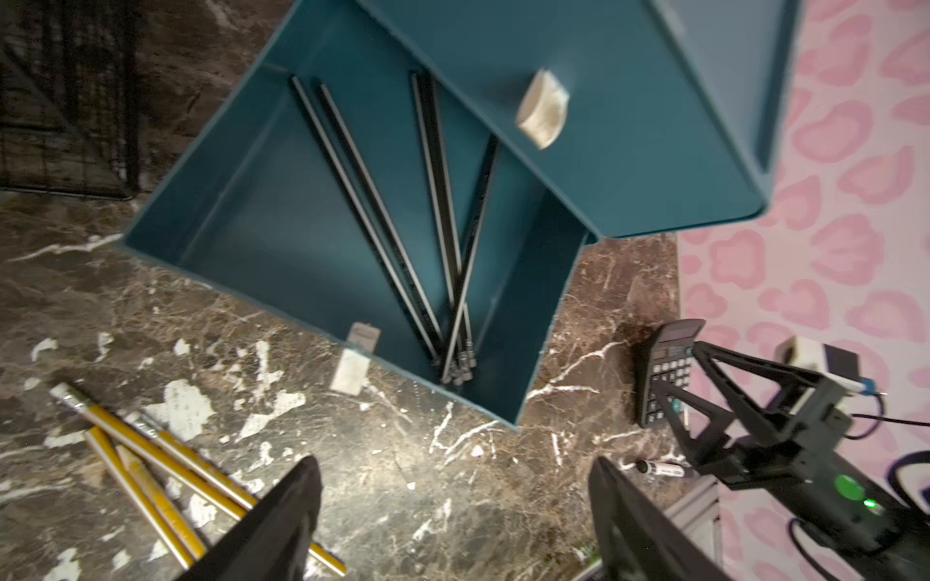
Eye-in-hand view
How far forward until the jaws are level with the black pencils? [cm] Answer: 15.6 centimeters
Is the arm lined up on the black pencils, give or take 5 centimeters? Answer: yes
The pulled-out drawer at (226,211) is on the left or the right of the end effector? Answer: left
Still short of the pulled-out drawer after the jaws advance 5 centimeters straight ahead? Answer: yes
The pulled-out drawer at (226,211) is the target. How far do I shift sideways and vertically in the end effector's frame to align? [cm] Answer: left: 12.1 centimeters; up: 4.5 centimeters
